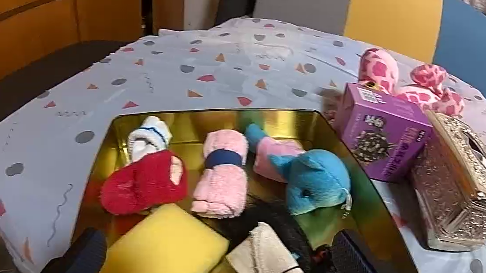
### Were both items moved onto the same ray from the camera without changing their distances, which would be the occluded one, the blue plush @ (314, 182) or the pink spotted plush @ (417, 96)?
the pink spotted plush

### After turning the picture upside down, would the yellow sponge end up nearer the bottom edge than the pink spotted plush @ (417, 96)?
no

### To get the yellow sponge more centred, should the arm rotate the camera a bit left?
yes

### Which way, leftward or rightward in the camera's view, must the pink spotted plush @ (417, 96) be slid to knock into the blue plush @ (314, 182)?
leftward

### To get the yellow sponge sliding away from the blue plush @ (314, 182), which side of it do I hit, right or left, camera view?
right

